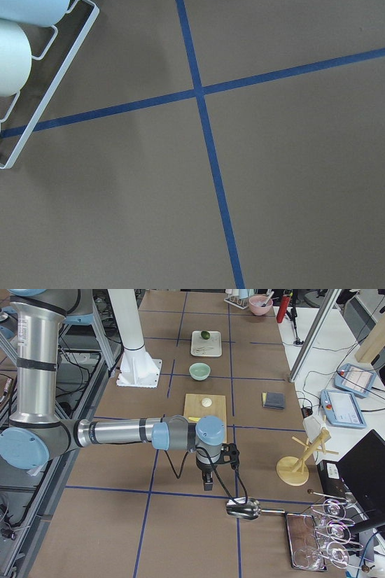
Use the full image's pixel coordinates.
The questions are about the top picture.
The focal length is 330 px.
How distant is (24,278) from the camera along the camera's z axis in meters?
0.397

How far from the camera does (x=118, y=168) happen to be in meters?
0.396

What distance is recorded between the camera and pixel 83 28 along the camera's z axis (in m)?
0.397

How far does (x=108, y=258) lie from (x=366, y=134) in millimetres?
343

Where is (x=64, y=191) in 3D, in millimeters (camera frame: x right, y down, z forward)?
(-155, 57, 398)

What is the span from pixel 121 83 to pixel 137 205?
149mm

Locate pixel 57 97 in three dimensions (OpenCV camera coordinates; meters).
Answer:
(-0.165, -0.058, 0.402)

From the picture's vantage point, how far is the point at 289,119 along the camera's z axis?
388 mm

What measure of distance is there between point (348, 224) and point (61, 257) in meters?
0.344

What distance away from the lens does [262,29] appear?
39.3 centimetres

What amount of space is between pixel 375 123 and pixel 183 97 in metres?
0.231

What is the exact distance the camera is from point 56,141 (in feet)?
1.313

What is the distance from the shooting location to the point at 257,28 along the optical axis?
393mm

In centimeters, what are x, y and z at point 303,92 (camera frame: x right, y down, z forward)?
(13.3, -6.2, 38.9)

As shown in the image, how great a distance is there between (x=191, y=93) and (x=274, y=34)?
124mm

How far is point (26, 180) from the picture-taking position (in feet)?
1.314

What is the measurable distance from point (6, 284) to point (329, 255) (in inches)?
15.37

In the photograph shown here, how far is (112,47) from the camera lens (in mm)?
400
